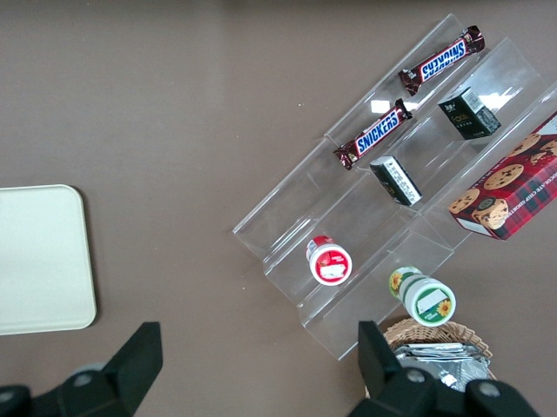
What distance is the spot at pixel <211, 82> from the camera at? About 57.2cm
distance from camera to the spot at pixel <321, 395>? About 64.6cm
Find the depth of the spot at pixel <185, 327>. About 62.0cm
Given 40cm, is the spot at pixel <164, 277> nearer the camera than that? No
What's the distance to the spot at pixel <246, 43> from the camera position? About 56.8cm
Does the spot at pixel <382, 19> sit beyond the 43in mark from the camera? No
